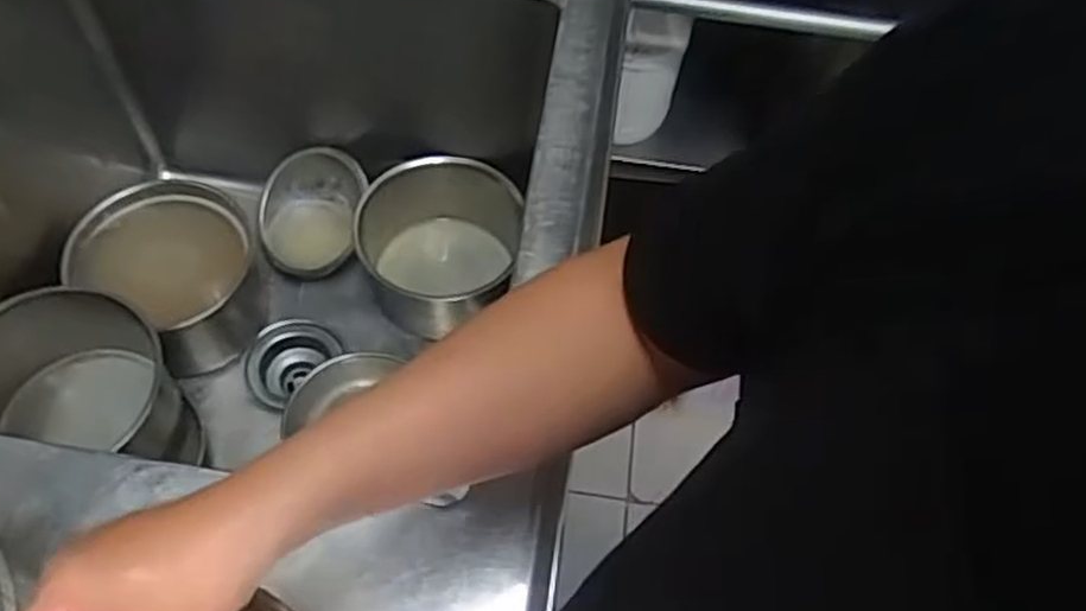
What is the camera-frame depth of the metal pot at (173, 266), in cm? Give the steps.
Opposite edges: (98, 202), (256, 332)
Physical size parallel to the image plane ≈ 23.4 cm
Size in pixels = √((256 − 98)² + (332 − 202)²) = 205 px
Focal length ≈ 840 px
Distance = focal length × physical size ÷ size in pixels = 840 × 23.4 ÷ 205 = 95.9 cm
